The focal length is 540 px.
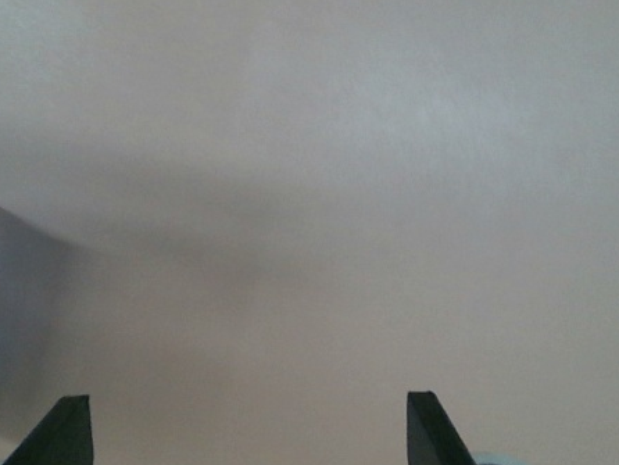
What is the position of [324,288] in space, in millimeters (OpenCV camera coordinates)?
(15, 60, 596)

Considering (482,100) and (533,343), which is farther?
(533,343)

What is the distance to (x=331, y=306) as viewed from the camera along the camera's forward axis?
0.599m

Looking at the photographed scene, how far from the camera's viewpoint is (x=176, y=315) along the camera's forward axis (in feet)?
2.006

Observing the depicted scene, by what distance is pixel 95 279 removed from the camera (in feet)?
2.000

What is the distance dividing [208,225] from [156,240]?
0.064 meters

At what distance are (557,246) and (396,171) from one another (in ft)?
0.610

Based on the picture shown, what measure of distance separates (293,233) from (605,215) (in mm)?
325

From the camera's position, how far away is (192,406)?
62.9 cm

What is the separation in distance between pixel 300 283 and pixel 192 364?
0.159 metres

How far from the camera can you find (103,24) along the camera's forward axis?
1.838ft

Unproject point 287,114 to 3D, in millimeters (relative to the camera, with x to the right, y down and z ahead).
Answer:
(-23, -126, 566)

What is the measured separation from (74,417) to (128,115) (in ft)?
1.617

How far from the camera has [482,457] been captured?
618 millimetres

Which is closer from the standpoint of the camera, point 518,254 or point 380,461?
point 518,254

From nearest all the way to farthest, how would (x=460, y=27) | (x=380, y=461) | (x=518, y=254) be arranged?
1. (x=460, y=27)
2. (x=518, y=254)
3. (x=380, y=461)

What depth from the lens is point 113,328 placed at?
0.618 m

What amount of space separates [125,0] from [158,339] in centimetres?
37.8

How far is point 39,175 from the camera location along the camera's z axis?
1.944ft

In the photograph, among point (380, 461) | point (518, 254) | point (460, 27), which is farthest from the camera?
point (380, 461)

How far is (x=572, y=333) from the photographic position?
58.9 cm

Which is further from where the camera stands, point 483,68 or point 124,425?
point 124,425

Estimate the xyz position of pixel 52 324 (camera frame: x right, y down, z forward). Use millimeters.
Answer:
(-303, 108, 622)
